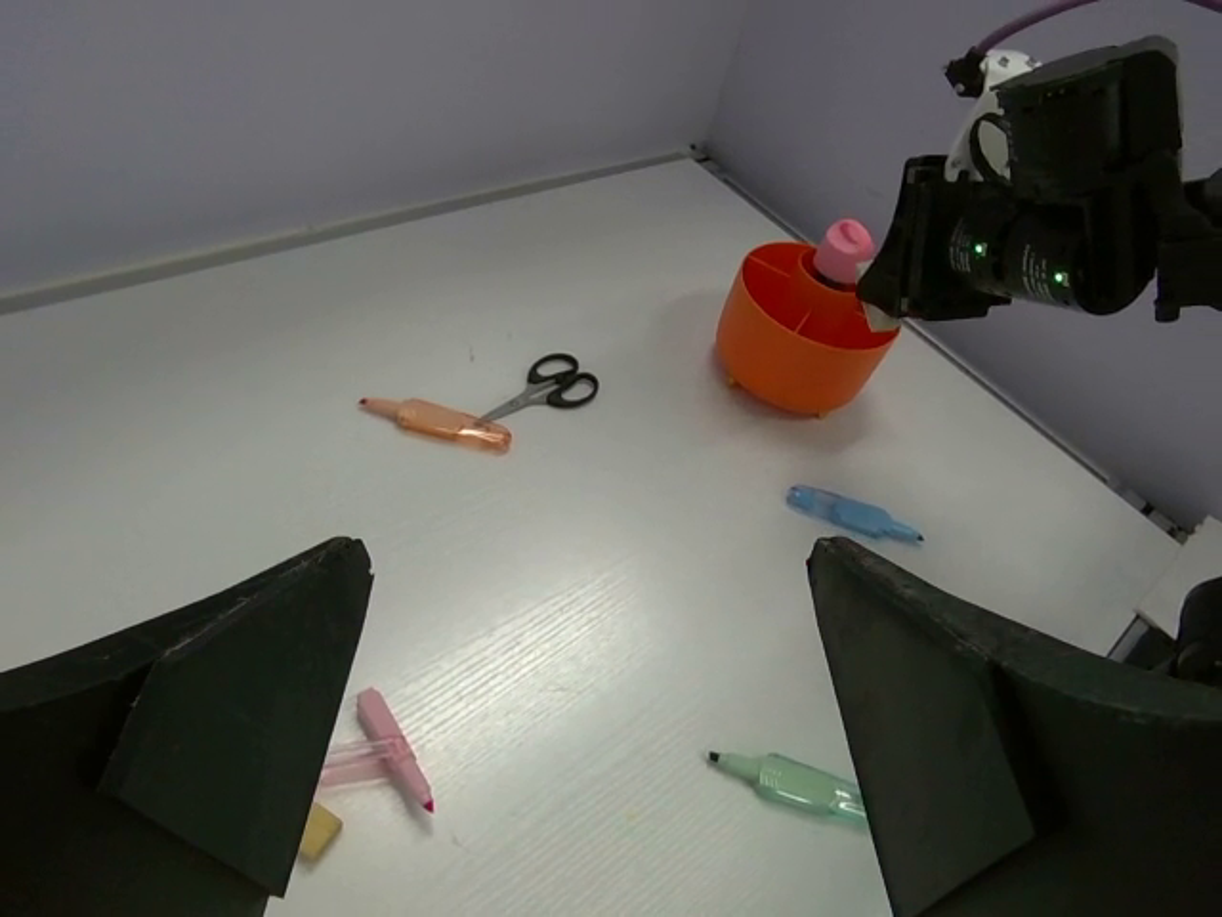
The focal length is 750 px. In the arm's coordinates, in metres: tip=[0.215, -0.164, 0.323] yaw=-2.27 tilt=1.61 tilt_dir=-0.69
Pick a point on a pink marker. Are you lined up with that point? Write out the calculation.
Pink marker: at (392, 747)
Going straight down, the gripper lands at: (474, 897)
Offset right in the image ≈ -0.054 m
Offset up in the image ≈ 0.067 m
Image right, in the arm's axes = (cos(yaw), sin(yaw)) = (cos(-2.27), sin(-2.27)) = (-0.644, -0.765)
Image up, in the arm's axes = (-sin(yaw), cos(yaw)) = (0.765, -0.644)
Move = offset right × image right + offset up × image up = -0.054 × (-0.644, -0.765) + 0.067 × (0.765, -0.644) = (0.086, -0.002) m
Goal = tip + move = (0.215, -0.164) + (0.086, -0.002) = (0.301, -0.166) m
Distance to move = √(0.086² + (-0.002)²) = 0.086 m
Lined up (within 0.02 m)? 0.086 ≥ 0.02, so no
